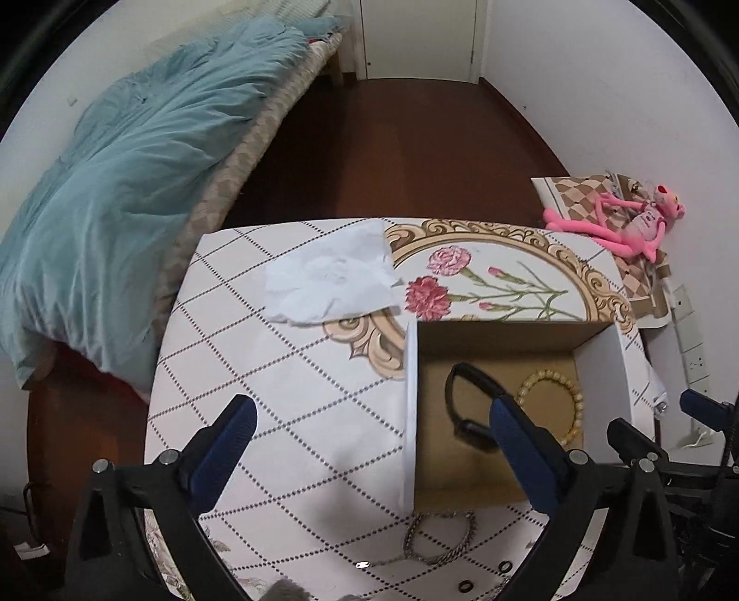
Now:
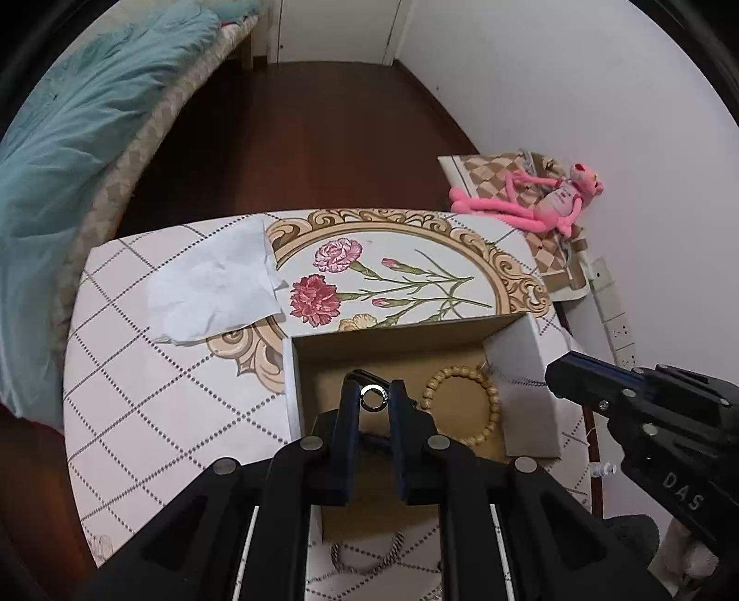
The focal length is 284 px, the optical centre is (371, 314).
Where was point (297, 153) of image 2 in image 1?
[395, 168]
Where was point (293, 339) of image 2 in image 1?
[420, 326]
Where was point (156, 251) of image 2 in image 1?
[273, 242]
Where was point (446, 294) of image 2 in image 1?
[543, 304]
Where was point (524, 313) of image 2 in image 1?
[612, 323]
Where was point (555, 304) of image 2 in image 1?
[639, 329]
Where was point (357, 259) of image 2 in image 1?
[466, 266]
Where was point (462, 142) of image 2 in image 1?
[551, 161]
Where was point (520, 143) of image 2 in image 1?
[606, 164]
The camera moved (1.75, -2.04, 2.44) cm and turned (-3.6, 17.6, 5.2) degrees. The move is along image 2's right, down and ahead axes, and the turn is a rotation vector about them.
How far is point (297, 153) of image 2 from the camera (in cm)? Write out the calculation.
In image 1: (395, 168)
Lens distortion: too large to triangulate
Depth by eye ≈ 92.9 cm
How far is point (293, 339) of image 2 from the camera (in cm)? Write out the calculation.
In image 1: (420, 326)
Lens distortion: small
Without the rotation = (420, 326) rotated by (3.6, -17.6, -5.2) degrees = (332, 308)
Shift in x = 332 - 293 = 39 px
Pixels from centre = 332 - 371 = -39 px
Depth = (focal length · move right - pixels from centre · move ahead) / shift = (284 · 1.75 - (-39) · 2.44) / 39 = (497 - (-95.16)) / 39 = 592.16 / 39 = 15.2 cm
